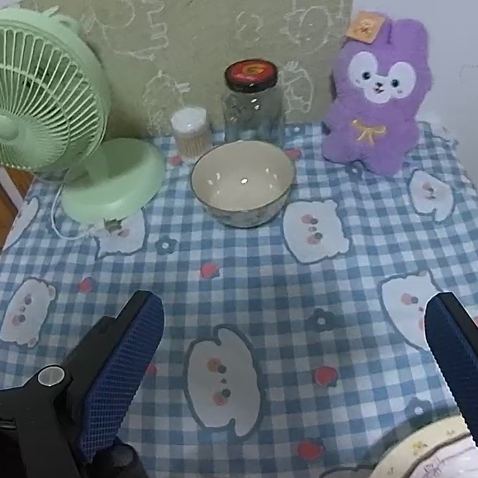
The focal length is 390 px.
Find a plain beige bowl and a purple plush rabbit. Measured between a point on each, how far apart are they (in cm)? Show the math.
Plain beige bowl: at (241, 181), depth ≈ 50.1 cm
Purple plush rabbit: at (381, 79), depth ≈ 48.6 cm
Offset in the image plane ≈ 22.7 cm
Depth offset = 50.1 − 48.6 = 1.5 cm
Distance = √(offset in the image plane² + depth offset²) = √(22.7² + 1.5²) = 22.7 cm
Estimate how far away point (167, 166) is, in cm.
57.0
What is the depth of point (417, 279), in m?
0.434
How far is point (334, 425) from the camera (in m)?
0.320
